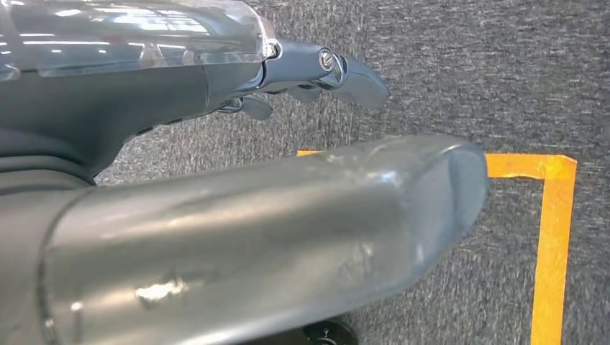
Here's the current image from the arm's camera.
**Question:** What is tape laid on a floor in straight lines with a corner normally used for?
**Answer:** It is normally used to mark out an area or a position on the floor.

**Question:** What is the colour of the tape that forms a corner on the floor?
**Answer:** The tape is orange.

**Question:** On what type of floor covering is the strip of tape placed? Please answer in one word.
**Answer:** Carpet

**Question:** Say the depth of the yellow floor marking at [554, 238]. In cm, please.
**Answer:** About 40.7 centimeters

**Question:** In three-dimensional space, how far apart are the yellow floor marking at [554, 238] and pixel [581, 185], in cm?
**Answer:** About 7.7 centimeters

